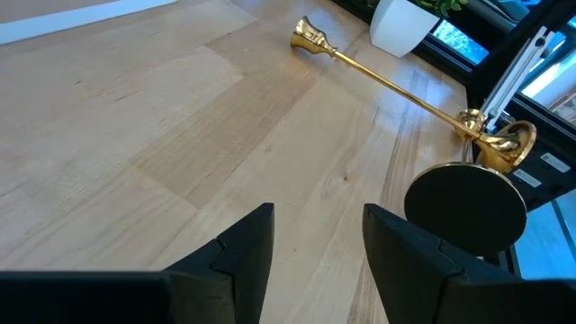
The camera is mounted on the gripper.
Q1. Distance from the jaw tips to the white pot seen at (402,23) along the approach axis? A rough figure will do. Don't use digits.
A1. Three hundred twenty-six millimetres.

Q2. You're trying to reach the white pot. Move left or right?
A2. Right.

